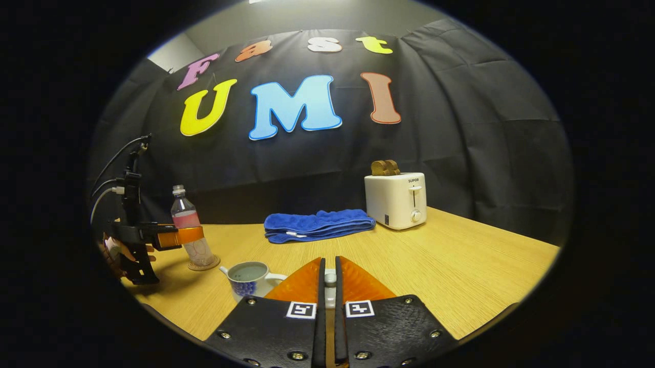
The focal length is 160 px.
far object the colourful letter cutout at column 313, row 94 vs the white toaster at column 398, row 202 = The colourful letter cutout.
